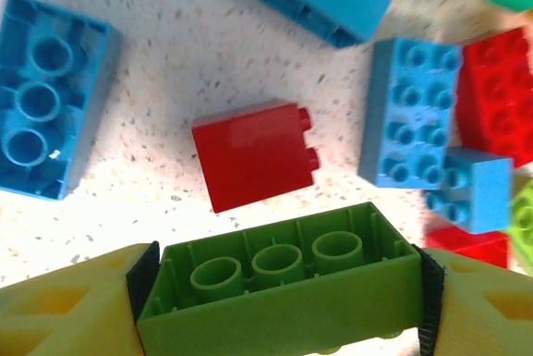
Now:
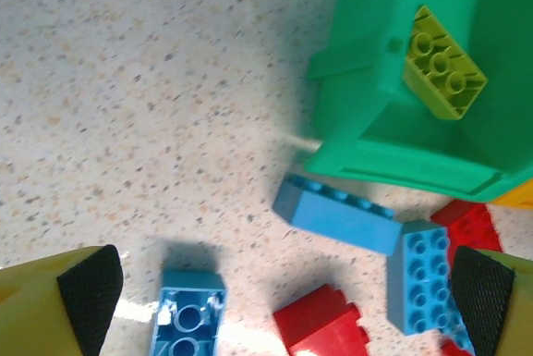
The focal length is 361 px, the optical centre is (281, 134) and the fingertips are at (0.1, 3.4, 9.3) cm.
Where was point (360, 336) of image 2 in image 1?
[307, 156]
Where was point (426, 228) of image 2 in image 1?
[432, 40]
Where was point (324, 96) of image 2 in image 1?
out of view
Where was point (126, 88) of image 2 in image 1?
out of view
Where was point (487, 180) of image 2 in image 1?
out of view
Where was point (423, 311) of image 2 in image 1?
[407, 154]
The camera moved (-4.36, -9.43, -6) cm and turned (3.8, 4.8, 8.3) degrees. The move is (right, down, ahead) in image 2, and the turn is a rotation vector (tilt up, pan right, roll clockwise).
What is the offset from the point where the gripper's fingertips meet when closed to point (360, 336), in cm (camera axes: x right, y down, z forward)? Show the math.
In image 1: (307, 156)
Lens distortion: small
Without the rotation = (307, 156) rotated by (-3.8, -4.8, -8.3) degrees = (282, 178)
Parallax in y = 178 - 336 = -158 px
Pixels from centre = 178 - 134 = 44 px
Depth = (focal length * move down - pixels from centre * move ahead) / parallax = (361 * (-9.43) - 44 * (-6)) / (-158) = (-3404.23 - (-264)) / (-158) = -3140.23 / (-158) = 19.9 cm
Right of the camera = (x - centre x) * depth / focal length = (360 - 281) * 19.9 / 361 = 4.4 cm
Down from the camera = (y - centre y) * depth / focal length = (336 - 134) * 19.9 / 361 = 11.1 cm
From the fingertips = (right, down, depth) - fingertips = (4.4, 11.1, 19.9) - (0.1, 3.4, 9.3) = (4.3, 7.7, 10.6) cm
Would the fingertips close on that exact spot? no
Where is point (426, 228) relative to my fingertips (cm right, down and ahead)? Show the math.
In image 1: (432, 40)
Lens distortion: small
Without the rotation = (432, 40) rotated by (-3.8, -4.8, -8.3) degrees = (383, 50)
Parallax in y = 50 - 228 = -178 px
Pixels from centre = 50 - 134 = -84 px
Depth = (focal length * move down - pixels from centre * move ahead) / parallax = (361 * (-9.43) - (-84) * (-6)) / (-178) = (-3404.23 - 504) / (-178) = -3908.23 / (-178) = 22.0 cm
Right of the camera = (x - centre x) * depth / focal length = (426 - 281) * 22.0 / 361 = 8.8 cm
Down from the camera = (y - centre y) * depth / focal length = (228 - 134) * 22.0 / 361 = 5.7 cm
From the fingertips = (right, down, depth) - fingertips = (8.8, 5.7, 22.0) - (0.1, 3.4, 9.3) = (8.7, 2.3, 12.7) cm
Would the fingertips close on that exact spot? no
